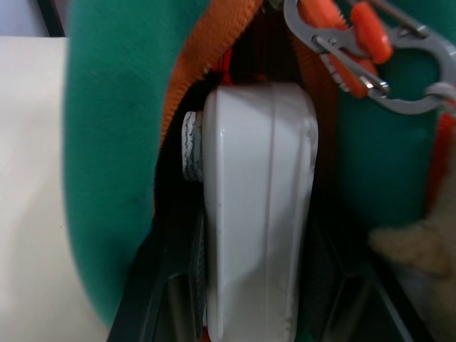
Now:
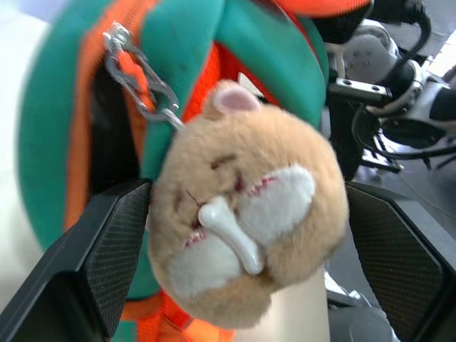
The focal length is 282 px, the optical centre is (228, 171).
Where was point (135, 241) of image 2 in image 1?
on the gripper
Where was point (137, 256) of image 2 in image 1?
on the gripper
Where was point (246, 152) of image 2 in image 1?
out of view
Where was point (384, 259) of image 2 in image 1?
on the gripper
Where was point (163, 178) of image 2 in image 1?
moved
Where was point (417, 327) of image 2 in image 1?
on the gripper
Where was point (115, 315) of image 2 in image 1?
on the gripper
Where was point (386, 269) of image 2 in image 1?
on the gripper
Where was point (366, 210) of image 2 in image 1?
on the gripper
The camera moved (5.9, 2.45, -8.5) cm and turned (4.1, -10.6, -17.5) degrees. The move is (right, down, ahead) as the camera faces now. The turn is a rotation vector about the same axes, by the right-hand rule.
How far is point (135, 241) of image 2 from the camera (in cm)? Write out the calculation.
Match in image 1: it moves with the camera, so can't triangulate
Estimated depth ≈ 8.4 cm
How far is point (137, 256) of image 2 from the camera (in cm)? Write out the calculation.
Match in image 1: it moves with the camera, so can't triangulate
Estimated depth ≈ 8.6 cm
